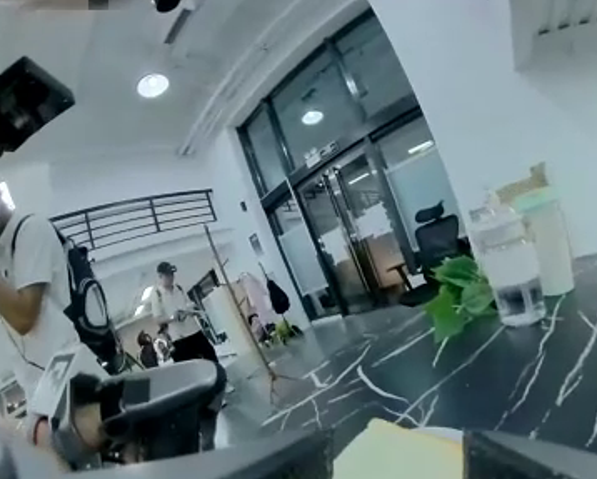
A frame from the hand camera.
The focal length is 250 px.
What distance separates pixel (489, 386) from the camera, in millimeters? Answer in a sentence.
The camera sees pixel (489, 386) at a depth of 180 mm.
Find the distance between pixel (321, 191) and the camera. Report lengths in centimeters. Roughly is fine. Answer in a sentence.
The depth of pixel (321, 191) is 439 cm.
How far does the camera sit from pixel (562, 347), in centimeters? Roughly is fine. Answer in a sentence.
Pixel (562, 347) has a depth from the camera of 16 cm.
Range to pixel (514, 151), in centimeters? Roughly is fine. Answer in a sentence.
From the lens, pixel (514, 151) is about 208 cm away.
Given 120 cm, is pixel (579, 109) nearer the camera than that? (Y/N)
N
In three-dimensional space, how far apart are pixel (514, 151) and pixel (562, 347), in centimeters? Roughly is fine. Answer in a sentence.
The distance from pixel (514, 151) to pixel (562, 347) is 295 cm.
